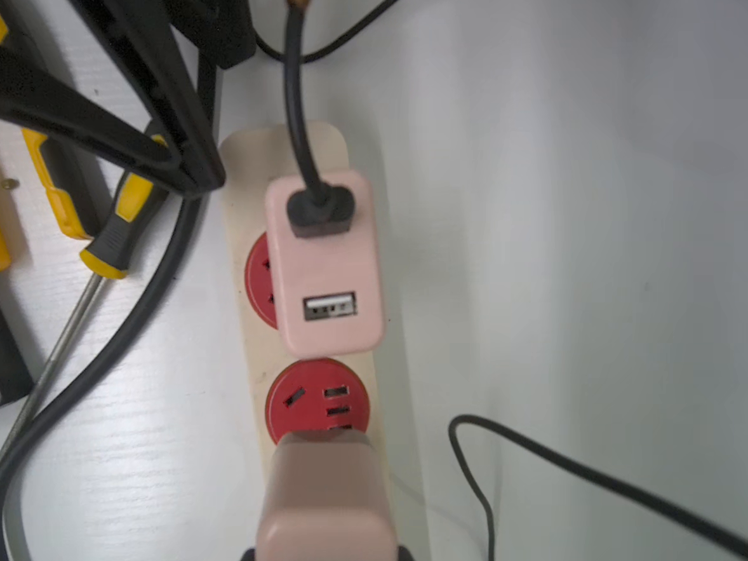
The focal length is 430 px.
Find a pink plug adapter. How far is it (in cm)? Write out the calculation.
Location: (325, 270)
Opposite edges: (271, 270), (378, 259)
Size in the image = sqrt((378 - 271)^2 + (270 - 259)^2) = 108 px
True size: about 2.5 cm
Distance = focal length * true size / size in the image = 430 * 2.5 / 108 = 10.0 cm
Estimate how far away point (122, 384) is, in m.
0.18
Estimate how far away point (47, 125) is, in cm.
10.3
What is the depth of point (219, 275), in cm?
17.5
